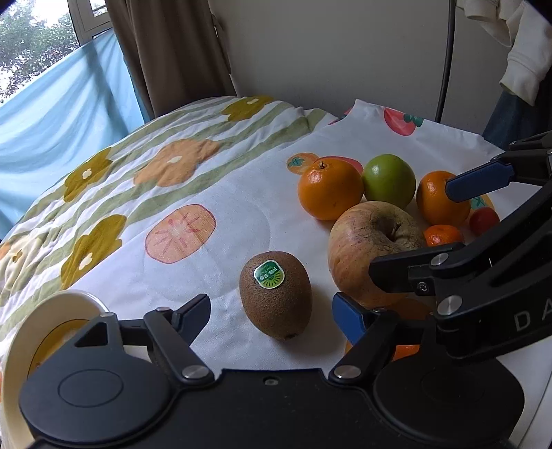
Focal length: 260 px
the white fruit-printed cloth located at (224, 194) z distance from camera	0.297 m
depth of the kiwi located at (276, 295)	0.158 m
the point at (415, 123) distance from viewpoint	0.302 m
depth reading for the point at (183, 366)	0.063 m
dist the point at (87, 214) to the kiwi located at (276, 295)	0.788 m
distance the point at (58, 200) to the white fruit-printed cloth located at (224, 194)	0.973 m
